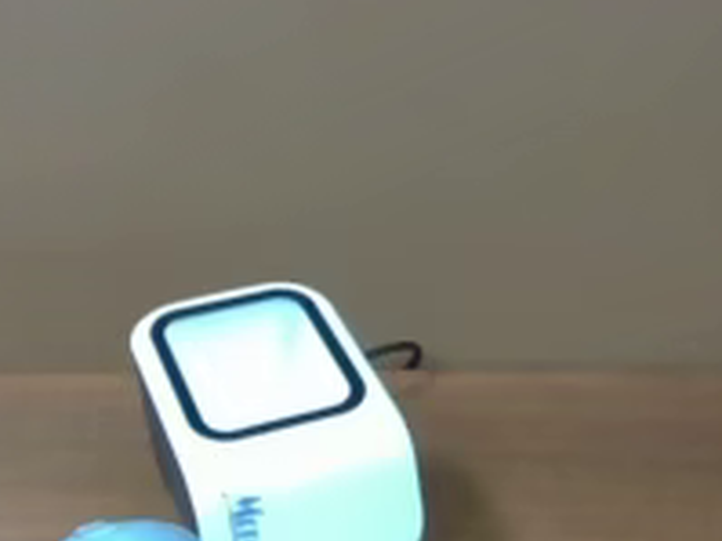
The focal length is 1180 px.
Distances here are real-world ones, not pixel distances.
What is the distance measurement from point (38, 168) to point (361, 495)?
29.9cm

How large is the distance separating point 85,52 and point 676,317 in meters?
0.33

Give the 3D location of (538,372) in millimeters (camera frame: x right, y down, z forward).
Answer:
(94, 55, 629)

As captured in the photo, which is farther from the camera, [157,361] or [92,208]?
[92,208]

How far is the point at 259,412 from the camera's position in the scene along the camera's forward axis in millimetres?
456

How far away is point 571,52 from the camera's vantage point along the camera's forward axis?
57.2cm

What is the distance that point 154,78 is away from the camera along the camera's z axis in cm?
61.2

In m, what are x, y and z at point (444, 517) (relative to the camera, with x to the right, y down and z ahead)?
(0.035, 0.106, 0.495)

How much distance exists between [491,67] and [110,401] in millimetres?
268

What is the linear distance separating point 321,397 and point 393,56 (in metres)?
0.20

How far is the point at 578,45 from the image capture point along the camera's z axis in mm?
571

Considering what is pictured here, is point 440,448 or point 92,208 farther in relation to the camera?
point 92,208

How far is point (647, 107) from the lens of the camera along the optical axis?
0.57m

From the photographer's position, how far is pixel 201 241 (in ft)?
2.10

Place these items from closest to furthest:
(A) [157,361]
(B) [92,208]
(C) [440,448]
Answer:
(A) [157,361]
(C) [440,448]
(B) [92,208]

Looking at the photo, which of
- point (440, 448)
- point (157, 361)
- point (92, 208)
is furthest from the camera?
point (92, 208)

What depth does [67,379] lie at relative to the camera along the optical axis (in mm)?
674

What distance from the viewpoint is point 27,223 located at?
25.76 inches

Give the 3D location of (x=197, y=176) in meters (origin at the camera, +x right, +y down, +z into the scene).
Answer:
(-0.086, -0.048, 0.627)

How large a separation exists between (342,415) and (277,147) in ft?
0.66

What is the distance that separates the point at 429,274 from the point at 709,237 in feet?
0.46

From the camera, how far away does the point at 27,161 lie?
64.1cm
